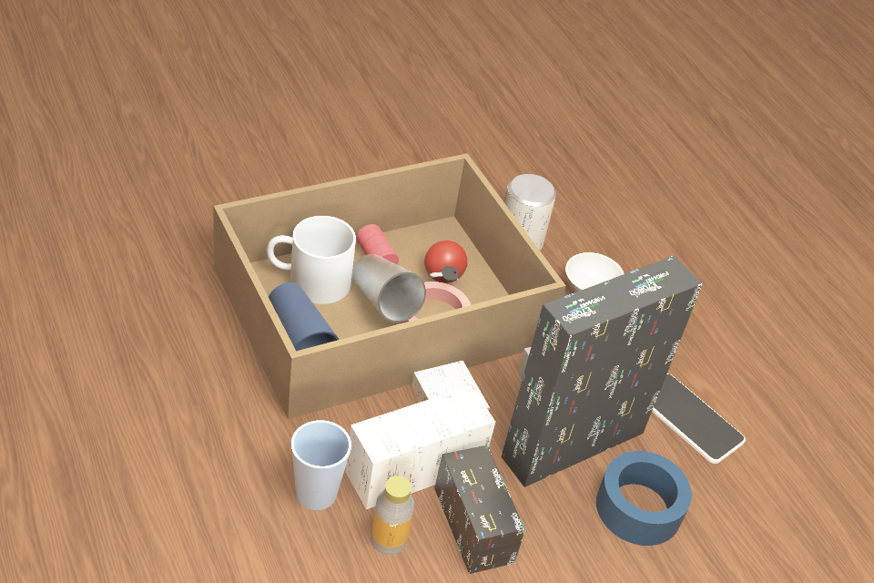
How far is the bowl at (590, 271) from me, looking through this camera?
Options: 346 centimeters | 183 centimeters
183 centimeters
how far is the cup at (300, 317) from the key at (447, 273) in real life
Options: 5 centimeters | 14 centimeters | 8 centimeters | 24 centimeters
24 centimeters
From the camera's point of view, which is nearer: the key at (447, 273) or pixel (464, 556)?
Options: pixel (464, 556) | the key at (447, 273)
pixel (464, 556)
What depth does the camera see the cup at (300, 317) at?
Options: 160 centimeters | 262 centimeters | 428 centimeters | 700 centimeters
160 centimeters
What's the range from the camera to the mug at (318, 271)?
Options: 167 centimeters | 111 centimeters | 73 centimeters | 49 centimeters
167 centimeters
